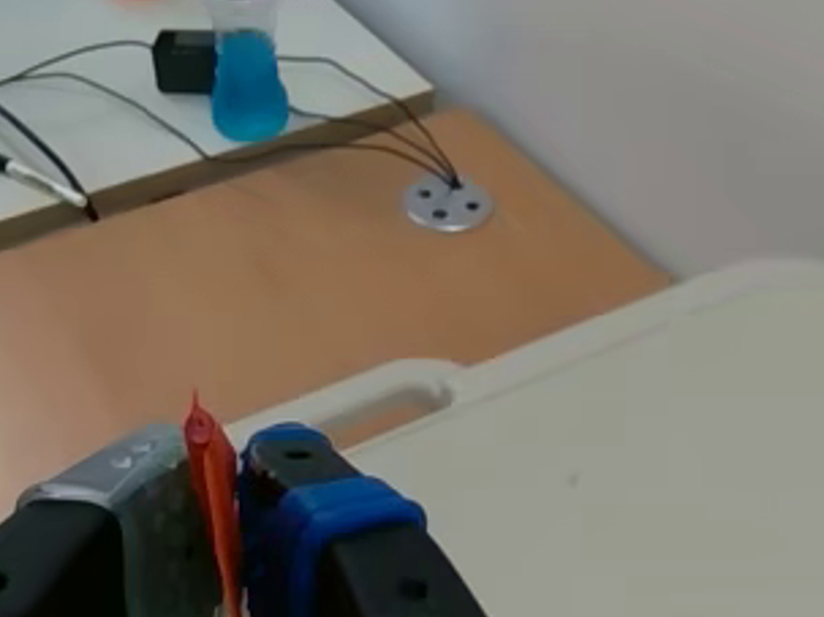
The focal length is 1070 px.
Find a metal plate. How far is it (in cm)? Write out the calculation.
Position in the image: (444, 207)
Opposite edges: (403, 200), (492, 210)
Span in the image = sqrt((492 - 403)**2 + (210 - 200)**2) = 90 px
Real span ~ 7.4 cm
Distance = focal length * real span / span in the image = 1070 * 7.4 / 90 = 88.0 cm
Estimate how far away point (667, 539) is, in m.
0.398
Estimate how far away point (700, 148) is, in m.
0.744
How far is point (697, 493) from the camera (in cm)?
41.2
